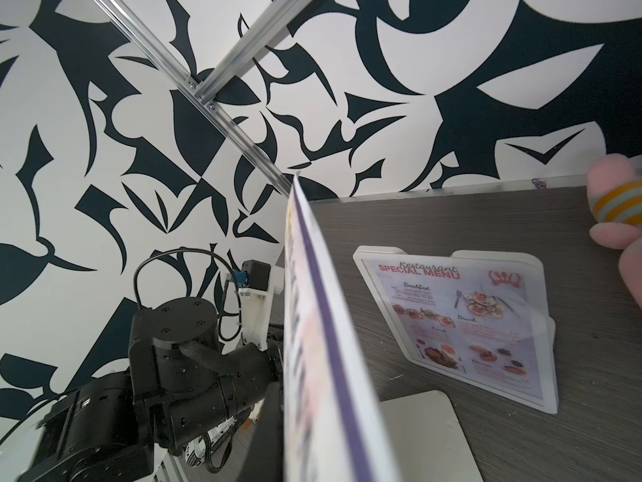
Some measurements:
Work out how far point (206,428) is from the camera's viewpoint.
The camera is 235 mm from point (206,428).
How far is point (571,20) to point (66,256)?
842 mm
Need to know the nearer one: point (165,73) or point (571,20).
Point (571,20), it seems.
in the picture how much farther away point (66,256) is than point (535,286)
265 mm.
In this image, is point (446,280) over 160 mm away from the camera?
Yes
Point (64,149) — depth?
About 481 mm from the camera.
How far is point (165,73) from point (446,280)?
Roughly 712 mm.
